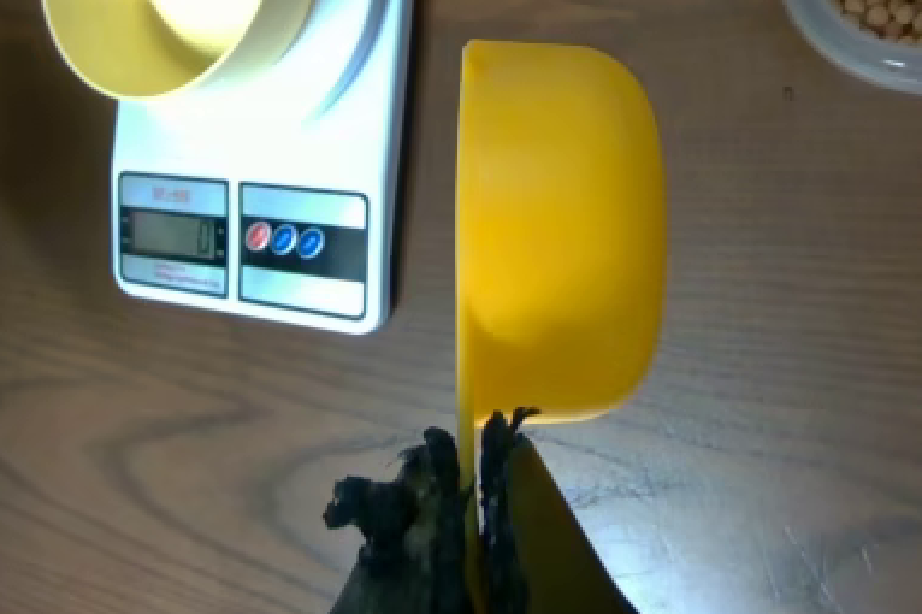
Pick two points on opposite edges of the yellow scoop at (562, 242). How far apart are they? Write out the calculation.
Actual size ≈ 5.0 cm
Opposite edges: (562, 46), (562, 420)
Size in pixels = 420 - 46 = 374 px
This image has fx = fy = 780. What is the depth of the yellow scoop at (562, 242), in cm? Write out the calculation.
Depth = focal length * actual size / size in pixels = 780 * 5.0 / 374 = 10.4 cm
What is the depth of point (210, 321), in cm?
38.7
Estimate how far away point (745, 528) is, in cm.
29.0
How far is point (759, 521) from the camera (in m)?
0.288
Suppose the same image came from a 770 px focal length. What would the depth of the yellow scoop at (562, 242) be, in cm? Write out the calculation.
Depth = focal length * actual size / size in pixels = 770 * 5.0 / 374 = 10.3 cm
